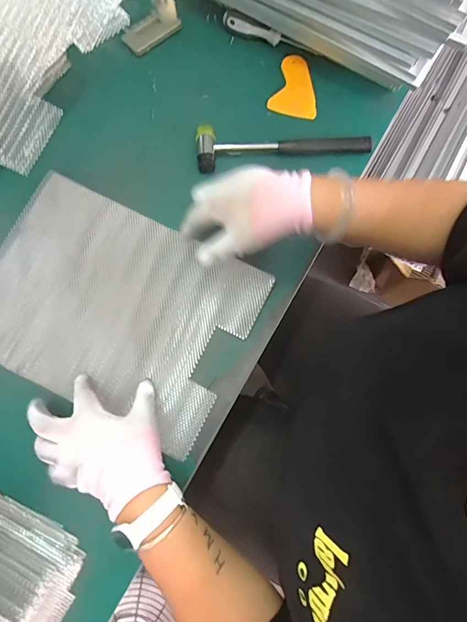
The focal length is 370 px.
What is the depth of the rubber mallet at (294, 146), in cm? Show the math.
Edges: (197, 149), (372, 149)
Real size ≈ 24.4 cm
Size in the image = 372 - 197 = 175 px
Distance = focal length × real size / size in the image = 370 × 24.4 / 175 = 51.6 cm
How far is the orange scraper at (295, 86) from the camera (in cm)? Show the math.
Edges: (294, 54), (294, 118)
Real size ≈ 9.5 cm
Size in the image = 118 - 54 = 64 px
Distance = focal length × real size / size in the image = 370 × 9.5 / 64 = 54.9 cm
